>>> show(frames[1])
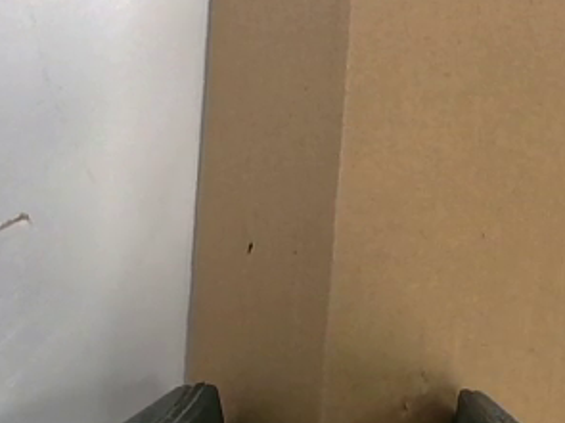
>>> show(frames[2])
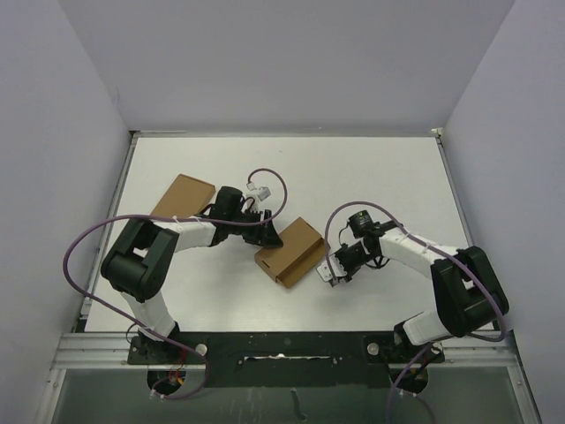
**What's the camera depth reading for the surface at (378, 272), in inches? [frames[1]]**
5.2 in

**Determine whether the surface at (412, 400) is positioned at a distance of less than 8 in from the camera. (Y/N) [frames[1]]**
Y

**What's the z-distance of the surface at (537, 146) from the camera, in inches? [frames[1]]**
6.1 in

